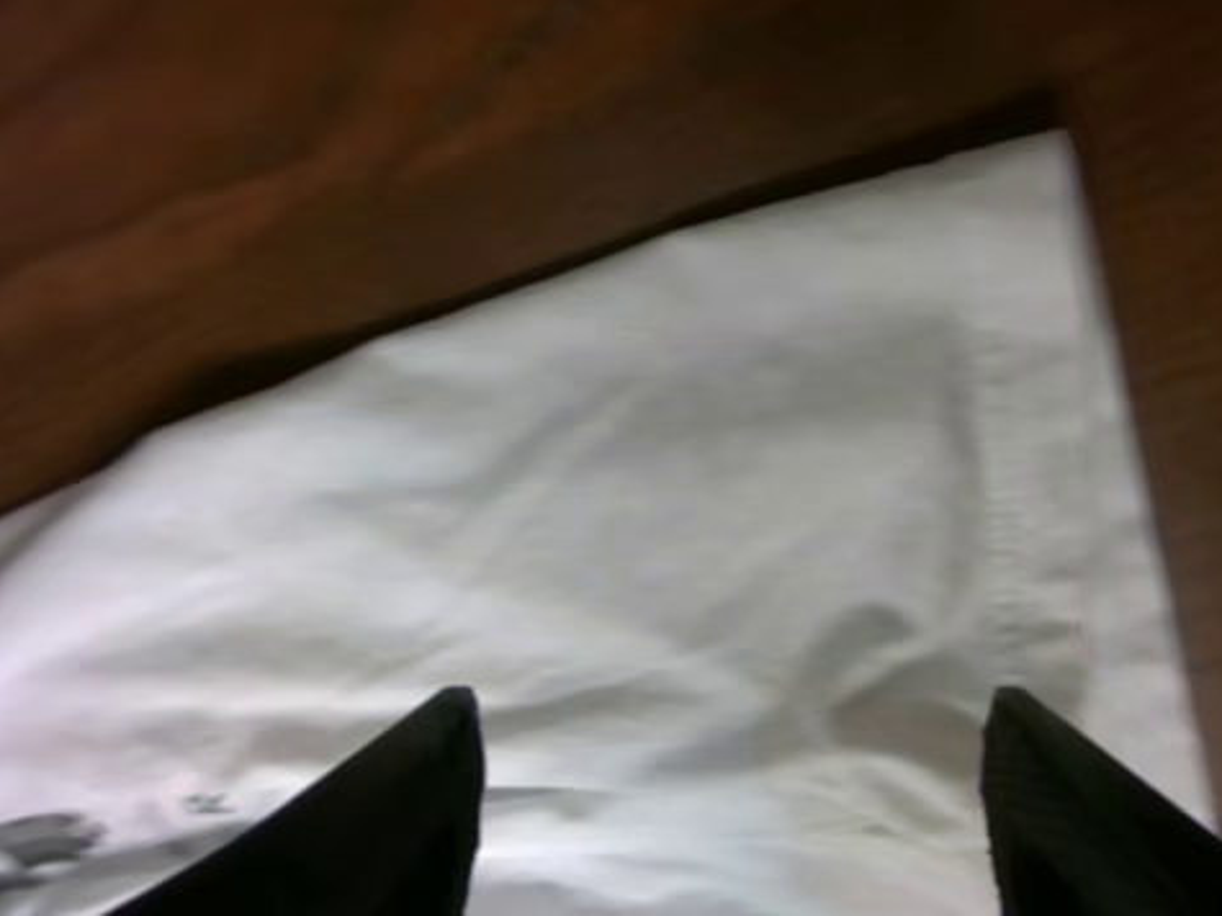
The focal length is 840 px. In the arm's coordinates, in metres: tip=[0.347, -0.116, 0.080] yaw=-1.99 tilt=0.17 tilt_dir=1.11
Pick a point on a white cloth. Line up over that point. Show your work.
White cloth: at (713, 500)
Going straight down, the gripper lands at: (805, 439)
Gap right in the image ≈ -0.020 m
Gap up in the image ≈ -0.017 m
Image right, in the arm's axes = (cos(yaw), sin(yaw)) = (cos(-1.99), sin(-1.99)) = (-0.407, -0.913)
Image up, in the arm's axes = (-sin(yaw), cos(yaw)) = (0.913, -0.407)
Move = gap right * image right + gap up * image up = -0.020 * (-0.407, -0.913) + (-0.017) * (0.913, -0.407) = (-0.007, 0.025) m
New position = tip + move = (0.347, -0.116) + (-0.007, 0.025) = (0.340, -0.091) m
Distance to move = sqrt((-0.007)^2 + 0.025^2) = 0.026 m
Lined up to begin with (within 0.02 m)? 0.026 >= 0.02, so no
